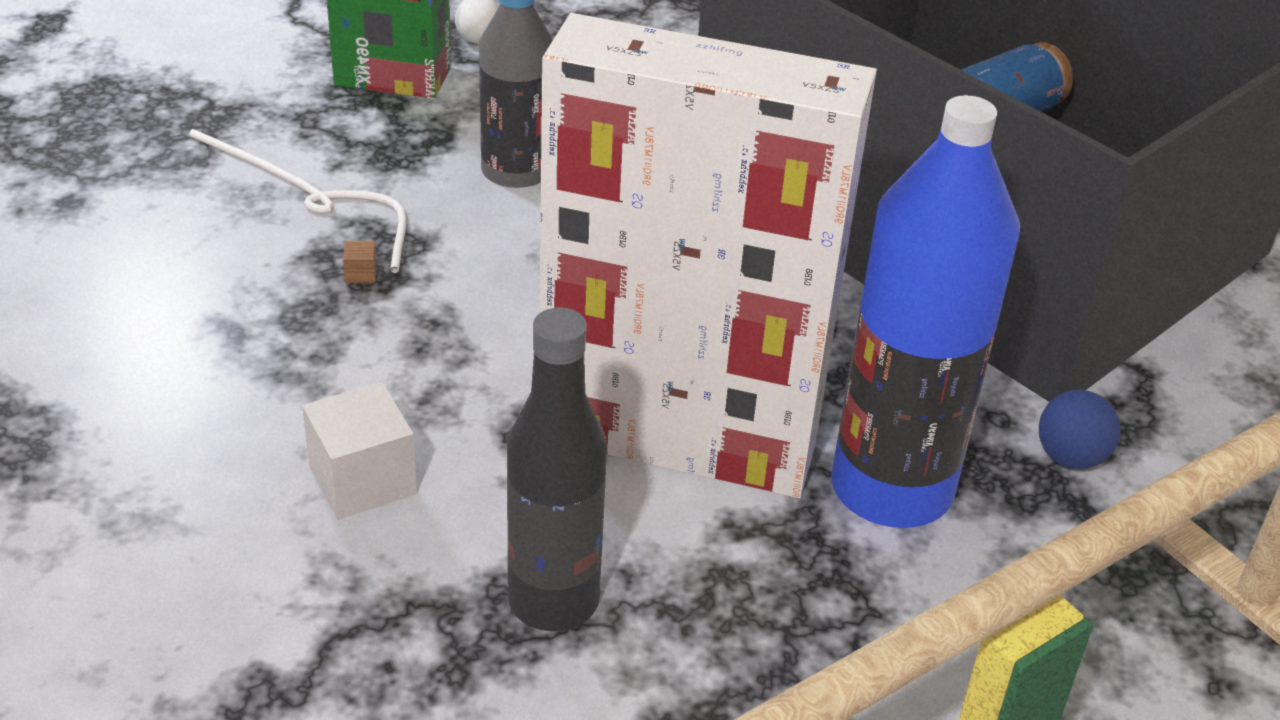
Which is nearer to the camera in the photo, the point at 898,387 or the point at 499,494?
the point at 898,387

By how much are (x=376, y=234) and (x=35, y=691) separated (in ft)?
1.623

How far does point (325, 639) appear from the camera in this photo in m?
1.055

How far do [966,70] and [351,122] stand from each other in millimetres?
541

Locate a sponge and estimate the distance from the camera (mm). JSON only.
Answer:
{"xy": [1028, 666], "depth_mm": 867}

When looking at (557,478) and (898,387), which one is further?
(898,387)

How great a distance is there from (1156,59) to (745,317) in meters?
0.541

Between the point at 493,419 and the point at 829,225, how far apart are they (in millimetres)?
323

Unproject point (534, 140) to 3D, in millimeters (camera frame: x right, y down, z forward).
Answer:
(-89, -185, 1407)

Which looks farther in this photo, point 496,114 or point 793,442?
point 496,114

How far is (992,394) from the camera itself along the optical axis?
126.2 cm

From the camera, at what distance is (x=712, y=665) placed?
1054 mm

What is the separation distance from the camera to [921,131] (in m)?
1.235

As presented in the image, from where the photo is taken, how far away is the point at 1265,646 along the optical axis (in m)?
1.088

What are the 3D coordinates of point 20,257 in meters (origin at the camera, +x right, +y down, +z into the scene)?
(-0.493, -0.082, 1.329)

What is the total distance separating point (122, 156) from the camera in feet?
4.724

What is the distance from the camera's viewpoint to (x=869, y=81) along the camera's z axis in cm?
99.0

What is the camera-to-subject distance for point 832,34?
49.59 inches
